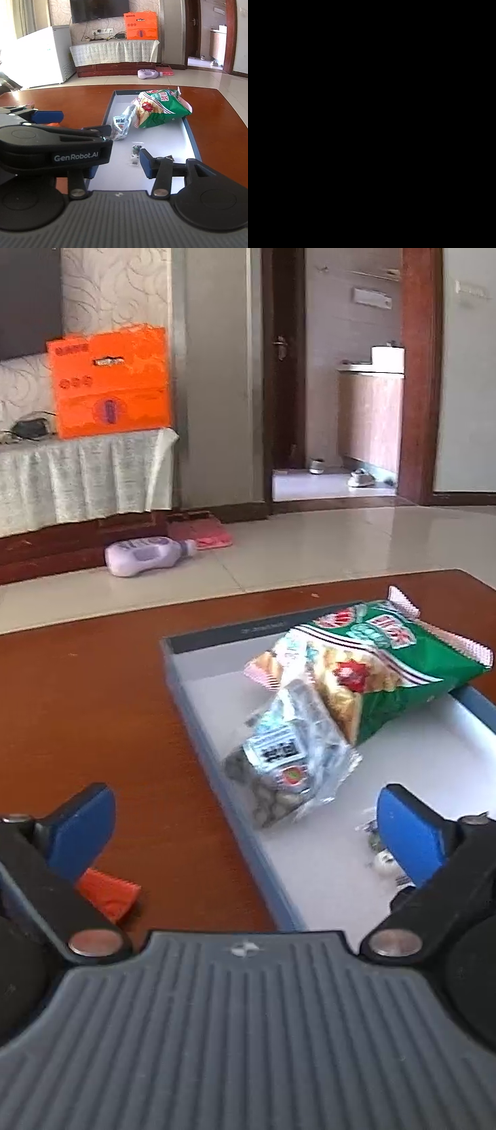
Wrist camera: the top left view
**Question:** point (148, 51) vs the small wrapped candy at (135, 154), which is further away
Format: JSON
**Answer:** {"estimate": "point (148, 51)"}

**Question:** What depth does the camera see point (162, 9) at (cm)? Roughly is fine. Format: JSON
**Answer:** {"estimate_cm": 148}

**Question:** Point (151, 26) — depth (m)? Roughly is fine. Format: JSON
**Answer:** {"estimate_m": 1.39}

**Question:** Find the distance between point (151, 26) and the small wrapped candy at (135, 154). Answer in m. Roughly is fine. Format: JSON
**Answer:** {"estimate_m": 1.71}

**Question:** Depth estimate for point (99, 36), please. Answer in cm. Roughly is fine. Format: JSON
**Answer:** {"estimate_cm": 192}

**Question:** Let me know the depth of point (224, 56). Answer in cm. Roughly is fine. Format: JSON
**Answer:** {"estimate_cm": 205}

